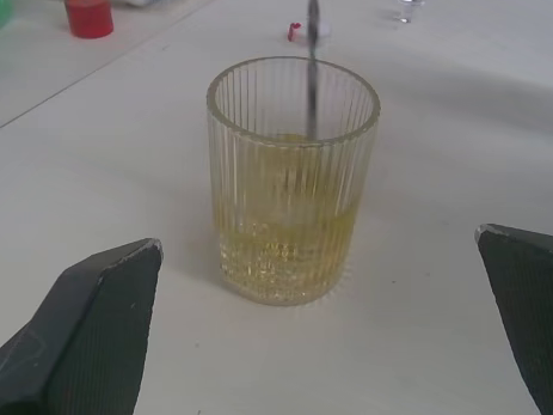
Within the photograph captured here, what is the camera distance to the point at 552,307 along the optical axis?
74 mm

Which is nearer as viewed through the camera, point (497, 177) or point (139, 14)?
point (497, 177)

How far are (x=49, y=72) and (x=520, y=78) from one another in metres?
0.375

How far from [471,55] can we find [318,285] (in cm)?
29.5

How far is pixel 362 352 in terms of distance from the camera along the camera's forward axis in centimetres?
19.4

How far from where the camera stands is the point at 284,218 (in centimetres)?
18.5

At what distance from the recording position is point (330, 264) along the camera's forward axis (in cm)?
21.3

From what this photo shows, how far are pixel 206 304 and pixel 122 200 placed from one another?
85 millimetres

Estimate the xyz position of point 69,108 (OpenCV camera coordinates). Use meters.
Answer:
(-0.144, -0.069, 0.327)

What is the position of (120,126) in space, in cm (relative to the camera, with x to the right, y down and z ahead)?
(-10.4, -5.4, 31.3)

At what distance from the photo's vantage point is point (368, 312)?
0.210 meters

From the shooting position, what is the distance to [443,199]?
266mm

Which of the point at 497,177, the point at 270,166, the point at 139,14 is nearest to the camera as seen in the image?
the point at 270,166

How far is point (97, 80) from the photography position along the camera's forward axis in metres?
0.356

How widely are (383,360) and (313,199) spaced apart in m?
0.072

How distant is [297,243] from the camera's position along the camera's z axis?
0.635 ft

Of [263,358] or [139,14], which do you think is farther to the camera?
[139,14]

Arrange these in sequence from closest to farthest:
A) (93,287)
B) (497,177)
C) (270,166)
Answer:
1. (93,287)
2. (270,166)
3. (497,177)

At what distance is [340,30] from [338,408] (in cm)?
35.8

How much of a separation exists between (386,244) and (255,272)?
73mm

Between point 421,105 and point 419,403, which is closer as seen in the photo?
point 419,403

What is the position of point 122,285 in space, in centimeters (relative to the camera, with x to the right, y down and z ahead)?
(-2.5, 1.3, 7.8)

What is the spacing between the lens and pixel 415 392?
0.595 ft
